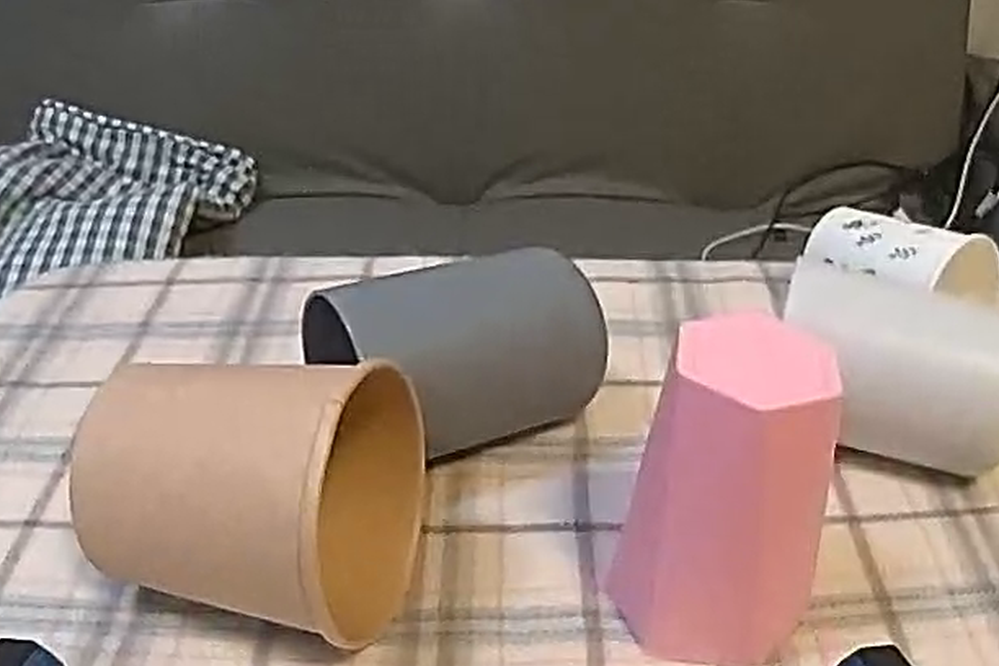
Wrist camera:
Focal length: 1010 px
the brown paper cup @ x=268, y=493 measured width:
7.2 centimetres
the white cylindrical cup @ x=931, y=368–the grey cylindrical cup @ x=495, y=338 distance:
16.6 centimetres
camera proximity the brown paper cup @ x=268, y=493 vs the white cylindrical cup @ x=931, y=368:
the brown paper cup
